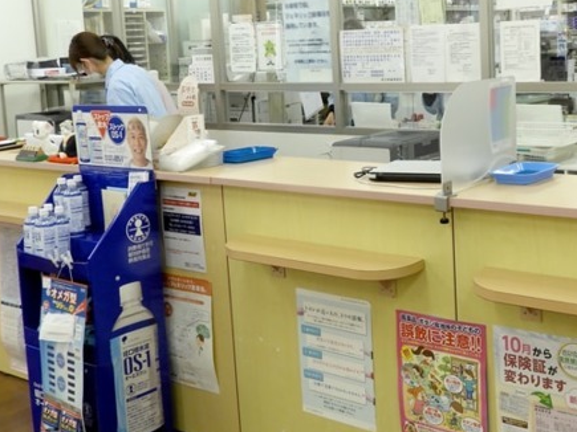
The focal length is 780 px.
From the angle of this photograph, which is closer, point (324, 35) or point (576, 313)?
point (576, 313)

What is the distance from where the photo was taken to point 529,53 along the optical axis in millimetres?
4131

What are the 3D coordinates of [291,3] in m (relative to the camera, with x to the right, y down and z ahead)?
(0.02, -1.43, 5.20)

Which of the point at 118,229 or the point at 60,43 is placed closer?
the point at 118,229

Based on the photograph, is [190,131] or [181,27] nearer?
[190,131]

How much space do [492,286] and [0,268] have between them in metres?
2.57

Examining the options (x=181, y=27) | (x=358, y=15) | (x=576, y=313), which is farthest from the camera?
(x=181, y=27)

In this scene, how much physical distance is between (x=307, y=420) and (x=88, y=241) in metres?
1.02

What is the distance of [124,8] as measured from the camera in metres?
6.13

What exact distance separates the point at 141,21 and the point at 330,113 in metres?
2.02

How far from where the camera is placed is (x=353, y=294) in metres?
2.56

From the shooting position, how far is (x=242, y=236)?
2.85 m

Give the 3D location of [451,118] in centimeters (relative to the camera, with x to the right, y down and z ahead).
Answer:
(48, -29, 225)

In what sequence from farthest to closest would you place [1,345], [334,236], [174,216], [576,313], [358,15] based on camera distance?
1. [358,15]
2. [1,345]
3. [174,216]
4. [334,236]
5. [576,313]

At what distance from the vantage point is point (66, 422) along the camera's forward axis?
9.63 feet

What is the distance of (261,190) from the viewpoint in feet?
9.04

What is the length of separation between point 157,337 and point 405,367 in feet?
3.43

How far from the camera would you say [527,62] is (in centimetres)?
414

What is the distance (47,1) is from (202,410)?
4737mm

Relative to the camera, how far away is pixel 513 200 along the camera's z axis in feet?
7.01

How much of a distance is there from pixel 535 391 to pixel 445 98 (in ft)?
8.71

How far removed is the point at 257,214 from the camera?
2.81 m

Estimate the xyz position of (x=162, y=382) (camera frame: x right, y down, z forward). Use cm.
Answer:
(-47, 62, 312)
